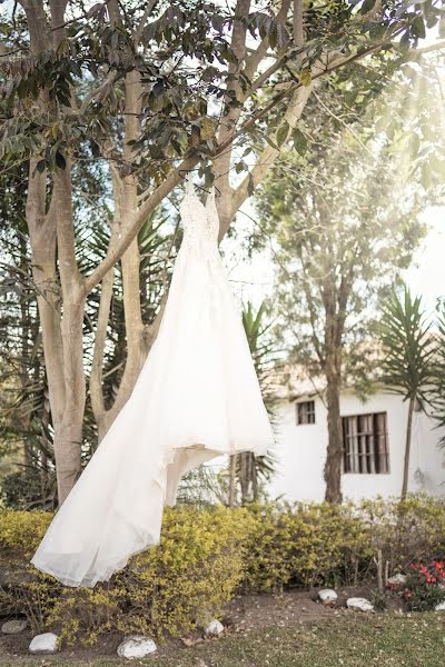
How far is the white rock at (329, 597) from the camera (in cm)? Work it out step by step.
Endpoints: (318, 596), (337, 596)
Real size ≈ 15.8 cm
Size in the image = 337 − 318 = 19 px
Focal length ≈ 770 px
Depth = focal length × real size ÷ size in the image = 770 × 15.8 ÷ 19 = 640.3 cm
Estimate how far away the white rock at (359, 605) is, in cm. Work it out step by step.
Endpoints: (346, 601), (373, 607)
Real size ≈ 21.9 cm
Size in the image = √((373 − 346)² + (607 − 601)²) = 28 px
Depth = focal length × real size ÷ size in the image = 770 × 21.9 ÷ 28 = 602.2 cm
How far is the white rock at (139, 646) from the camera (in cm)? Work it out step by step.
Endpoints: (116, 650), (156, 646)
Real size ≈ 24.6 cm
Size in the image = √((156 − 116)² + (650 − 646)²) = 40 px
Depth = focal length × real size ÷ size in the image = 770 × 24.6 ÷ 40 = 473.6 cm
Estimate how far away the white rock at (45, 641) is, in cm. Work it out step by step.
Endpoints: (29, 644), (58, 644)
Real size ≈ 18.2 cm
Size in the image = 58 − 29 = 29 px
Depth = focal length × real size ÷ size in the image = 770 × 18.2 ÷ 29 = 483.2 cm
